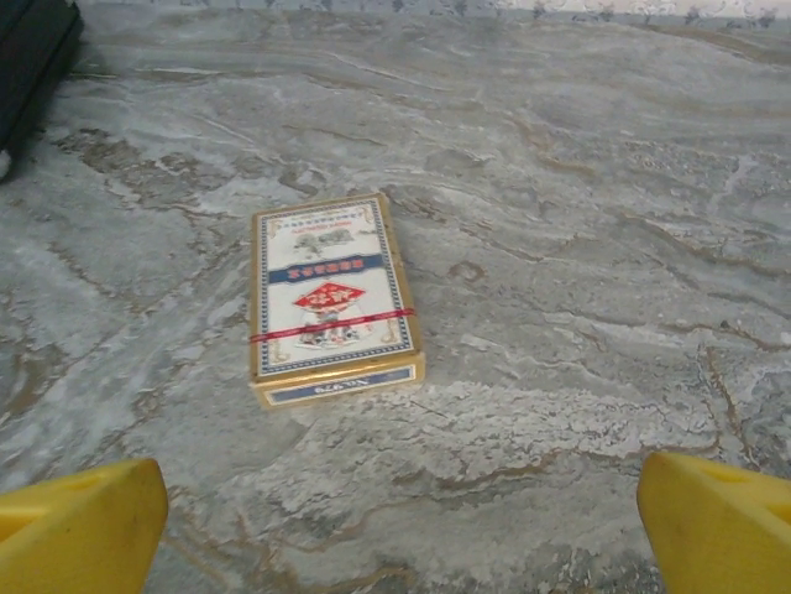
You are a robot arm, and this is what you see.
lateral move to align with the small card box at [331, 298]: 2.5 centimeters to the left
camera-to-small card box at [331, 298] distance: 17.9 centimeters
